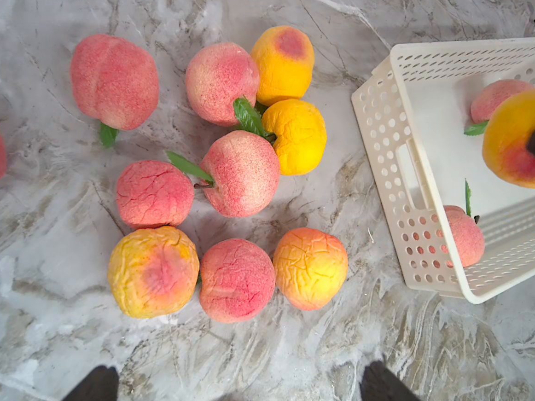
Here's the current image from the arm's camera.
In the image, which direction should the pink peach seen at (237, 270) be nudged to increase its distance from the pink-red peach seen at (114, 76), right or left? right
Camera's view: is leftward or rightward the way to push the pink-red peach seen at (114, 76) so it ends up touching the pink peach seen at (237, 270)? rightward
